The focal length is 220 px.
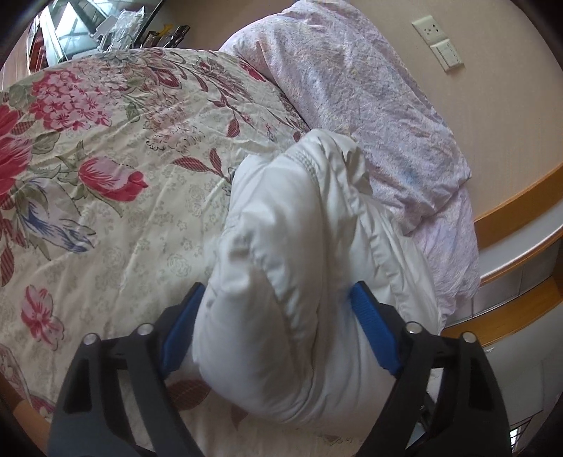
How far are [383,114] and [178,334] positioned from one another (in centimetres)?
51.8

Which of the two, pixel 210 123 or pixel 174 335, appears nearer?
pixel 174 335

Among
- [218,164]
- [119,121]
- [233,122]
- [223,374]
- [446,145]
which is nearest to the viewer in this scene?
[223,374]

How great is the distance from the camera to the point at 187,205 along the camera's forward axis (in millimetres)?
140

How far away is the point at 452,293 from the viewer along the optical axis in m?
0.55

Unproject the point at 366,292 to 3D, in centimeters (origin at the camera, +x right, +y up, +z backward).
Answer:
(4.2, -3.1, -9.7)

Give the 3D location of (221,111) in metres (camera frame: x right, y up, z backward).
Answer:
(-0.067, 0.132, -0.210)

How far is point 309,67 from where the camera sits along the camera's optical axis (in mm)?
338

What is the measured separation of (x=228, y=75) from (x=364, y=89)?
0.30 m

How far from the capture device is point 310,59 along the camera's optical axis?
33.1cm

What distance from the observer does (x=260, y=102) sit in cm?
30.0

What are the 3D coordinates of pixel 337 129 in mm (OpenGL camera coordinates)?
(112, 197, -383)

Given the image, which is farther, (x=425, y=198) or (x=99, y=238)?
(x=425, y=198)

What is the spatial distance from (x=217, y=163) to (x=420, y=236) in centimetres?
57.1

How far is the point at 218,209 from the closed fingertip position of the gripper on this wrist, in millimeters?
75

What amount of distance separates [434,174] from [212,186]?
20.35 inches

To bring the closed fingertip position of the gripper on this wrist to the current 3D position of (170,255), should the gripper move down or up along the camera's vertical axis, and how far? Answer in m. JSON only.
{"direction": "up", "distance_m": 0.019}

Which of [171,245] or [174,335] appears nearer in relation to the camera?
[174,335]

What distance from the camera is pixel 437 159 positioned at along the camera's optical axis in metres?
0.41

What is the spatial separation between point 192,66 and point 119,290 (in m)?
0.27

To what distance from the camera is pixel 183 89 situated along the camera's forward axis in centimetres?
17.7

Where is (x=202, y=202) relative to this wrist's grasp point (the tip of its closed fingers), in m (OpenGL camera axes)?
(-0.058, 0.054, -0.020)

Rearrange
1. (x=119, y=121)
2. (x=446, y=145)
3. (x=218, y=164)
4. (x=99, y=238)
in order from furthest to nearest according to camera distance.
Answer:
(x=446, y=145), (x=218, y=164), (x=119, y=121), (x=99, y=238)

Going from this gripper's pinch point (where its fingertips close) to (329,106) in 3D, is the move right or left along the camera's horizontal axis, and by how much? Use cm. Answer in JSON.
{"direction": "right", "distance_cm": 9.5}

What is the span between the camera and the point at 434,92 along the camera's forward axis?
1.319 ft

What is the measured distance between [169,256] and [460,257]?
2.506 ft

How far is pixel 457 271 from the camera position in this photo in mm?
525
